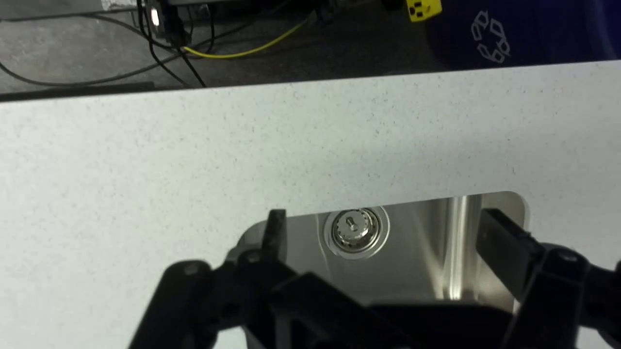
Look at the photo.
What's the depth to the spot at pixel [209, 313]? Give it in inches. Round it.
Around 4 in.
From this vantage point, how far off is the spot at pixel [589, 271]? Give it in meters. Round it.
Around 0.11 m.
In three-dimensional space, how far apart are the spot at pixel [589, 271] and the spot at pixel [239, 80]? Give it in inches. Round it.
Around 48 in.
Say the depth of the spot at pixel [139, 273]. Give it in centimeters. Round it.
Around 41 cm.
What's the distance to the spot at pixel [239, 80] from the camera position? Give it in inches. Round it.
Around 49 in.
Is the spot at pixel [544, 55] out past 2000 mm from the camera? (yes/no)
No.
